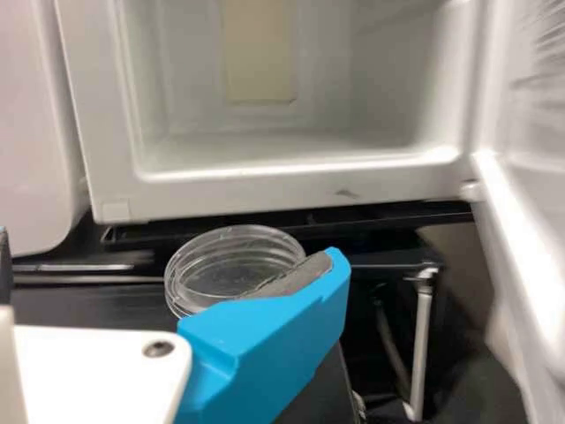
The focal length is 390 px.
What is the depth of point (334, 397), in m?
0.19
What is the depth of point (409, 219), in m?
0.34
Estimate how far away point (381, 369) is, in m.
0.43
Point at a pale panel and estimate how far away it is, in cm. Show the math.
Position in the image: (259, 51)
Edges: (223, 51), (292, 51)
Apparent span = 292 - 223 = 69 px
True span ≈ 9.5 cm
Depth = focal length * true span / apparent span = 390 * 9.5 / 69 = 53.7 cm
